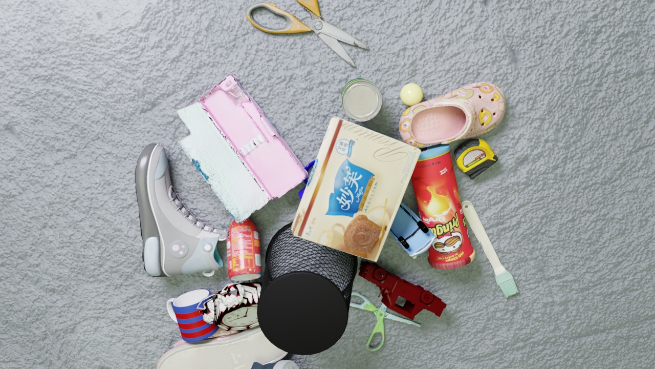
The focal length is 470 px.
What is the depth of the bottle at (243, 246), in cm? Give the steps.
Edges: (241, 222), (245, 281)
Physical size across the line of sight ≈ 11.1 cm
Size in pixels = √((245 - 241)² + (281 - 222)²) = 59 px
Distance from the camera = focal length · physical size / size in pixels = 470 · 11.1 / 59 = 88.4 cm
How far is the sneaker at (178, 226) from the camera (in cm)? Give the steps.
Edges: (156, 143), (169, 276)
Physical size across the line of sight ≈ 25.1 cm
Size in pixels = √((169 - 156)² + (276 - 143)²) = 134 px
Distance from the camera = focal length · physical size / size in pixels = 470 · 25.1 / 134 = 88.0 cm
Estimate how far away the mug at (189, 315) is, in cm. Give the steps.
Edges: (187, 292), (201, 340)
Physical size across the line of sight ≈ 10.1 cm
Size in pixels = √((201 - 187)² + (340 - 292)²) = 50 px
Distance from the camera = focal length · physical size / size in pixels = 470 · 10.1 / 50 = 94.9 cm
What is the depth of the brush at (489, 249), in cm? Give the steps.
Edges: (465, 200), (512, 295)
Physical size across the line of sight ≈ 20.5 cm
Size in pixels = √((512 - 465)² + (295 - 200)²) = 106 px
Distance from the camera = focal length · physical size / size in pixels = 470 · 20.5 / 106 = 90.9 cm
